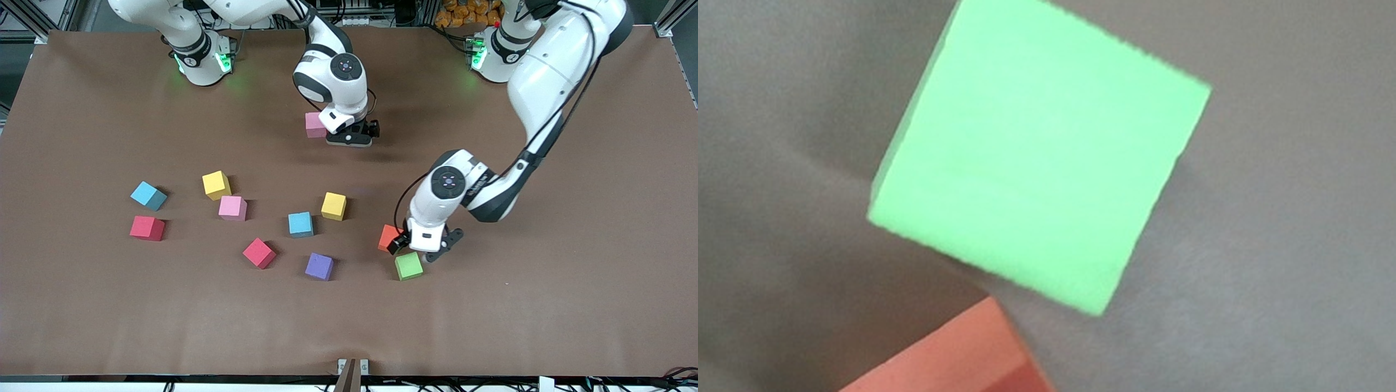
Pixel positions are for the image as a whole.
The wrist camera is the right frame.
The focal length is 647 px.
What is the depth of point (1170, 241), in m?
0.22
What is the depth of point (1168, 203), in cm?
21.5
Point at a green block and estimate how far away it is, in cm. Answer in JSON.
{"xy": [1034, 137], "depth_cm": 14.4}
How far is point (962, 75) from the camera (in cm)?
14.0
